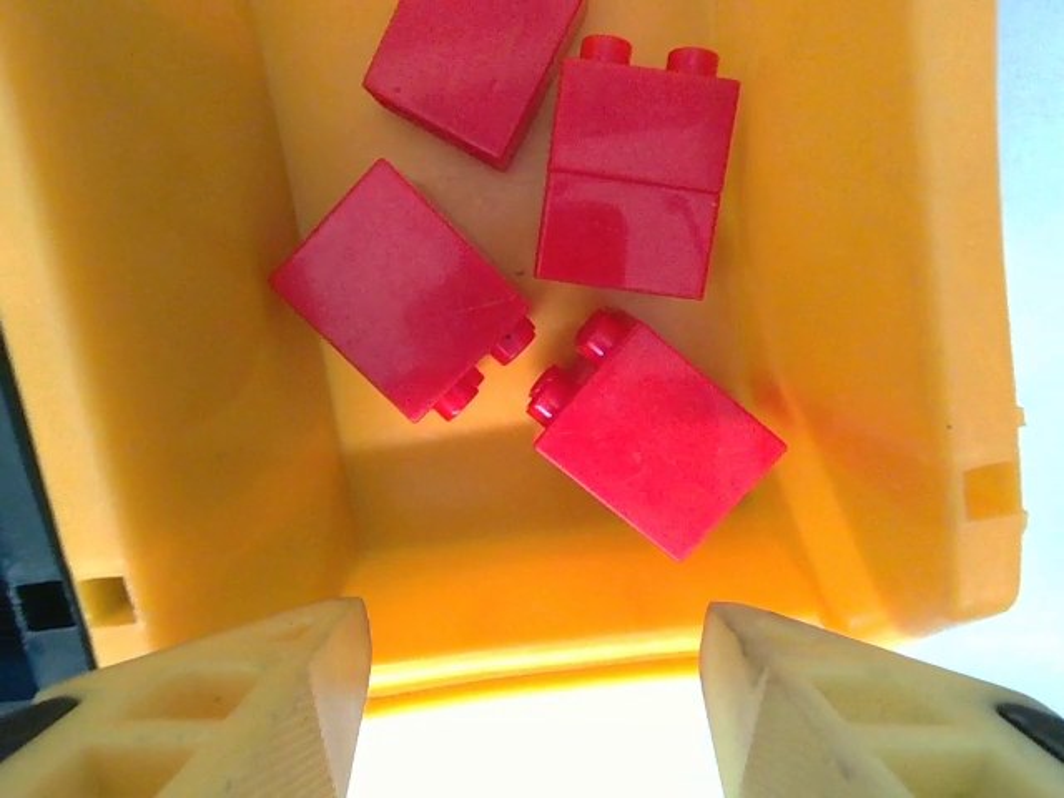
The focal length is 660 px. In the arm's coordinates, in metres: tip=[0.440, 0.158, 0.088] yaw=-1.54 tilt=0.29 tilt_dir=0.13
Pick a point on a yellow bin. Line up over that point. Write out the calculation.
Yellow bin: at (235, 481)
Where the gripper would land: (544, 491)
Gap right in the image ≈ -0.051 m
Gap up in the image ≈ 0.017 m
Image right, in the arm's axes = (cos(yaw), sin(yaw)) = (cos(-1.54), sin(-1.54)) = (0.031, -1.000)
Image up, in the arm's axes = (-sin(yaw), cos(yaw)) = (1.000, 0.031)
Move = gap right * image right + gap up * image up = -0.051 * (0.031, -1.000) + 0.017 * (1.000, 0.031) = (0.015, 0.052) m
Target = tip + move = (0.440, 0.158) + (0.015, 0.052) = (0.455, 0.210) m
Distance to move = sqrt(0.015^2 + 0.052^2) = 0.054 m
Lined up before moving (within 0.02 m)? 0.054 >= 0.02, so no
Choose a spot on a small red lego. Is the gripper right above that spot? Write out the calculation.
Small red lego: at (640, 142)
Where the gripper would land: (544, 491)
Gap right in the image ≈ 0.016 m
Gap up in the image ≈ 0.074 m
Image right, in the arm's axes = (cos(yaw), sin(yaw)) = (cos(-1.54), sin(-1.54)) = (0.031, -1.000)
Image up, in the arm's axes = (-sin(yaw), cos(yaw)) = (1.000, 0.031)
Move = gap right * image right + gap up * image up = 0.016 * (0.031, -1.000) + 0.074 * (1.000, 0.031) = (0.074, -0.014) m
Target = tip + move = (0.440, 0.158) + (0.074, -0.014) = (0.514, 0.144) m
Distance to move = sqrt(0.074^2 + (-0.014)^2) = 0.075 m
Lined up (within 0.02 m)? 0.075 >= 0.02, so no
